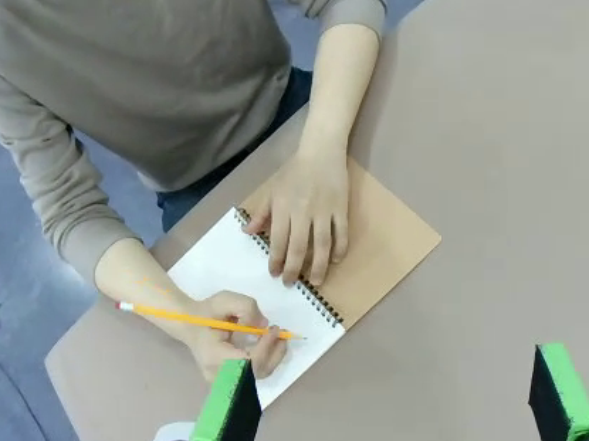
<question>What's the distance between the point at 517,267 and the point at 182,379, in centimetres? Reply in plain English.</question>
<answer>38.2 cm or so.</answer>
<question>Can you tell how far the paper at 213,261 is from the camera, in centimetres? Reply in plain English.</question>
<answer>I'd estimate 59.8 cm.</answer>
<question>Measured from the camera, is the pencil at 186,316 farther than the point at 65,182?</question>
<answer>no</answer>
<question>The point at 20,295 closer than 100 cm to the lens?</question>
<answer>no</answer>
